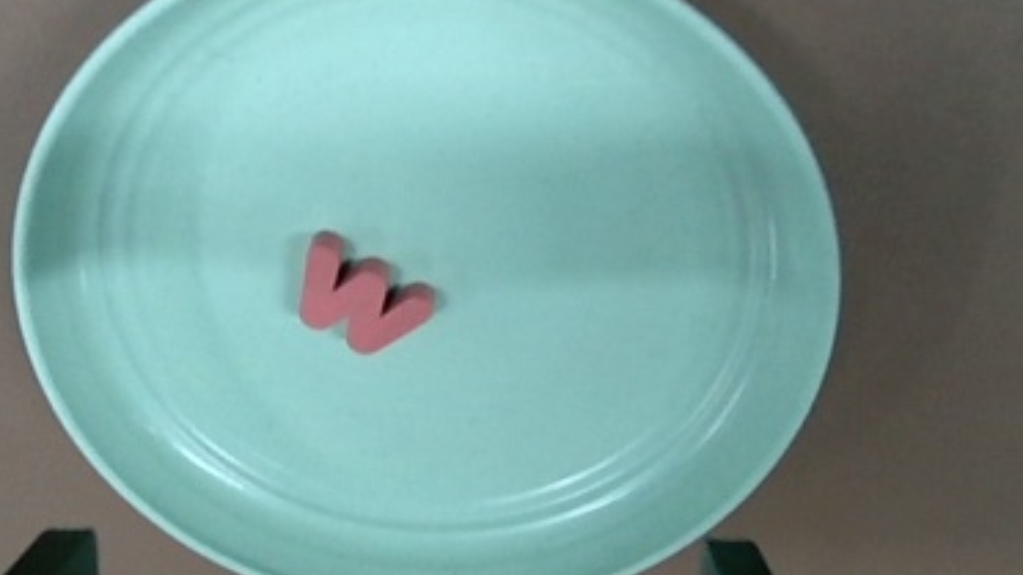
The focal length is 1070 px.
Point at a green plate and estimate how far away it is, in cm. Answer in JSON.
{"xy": [474, 100], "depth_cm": 25.6}
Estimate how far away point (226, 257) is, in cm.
27.6
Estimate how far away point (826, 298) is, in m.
0.258
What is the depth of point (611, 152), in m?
0.262
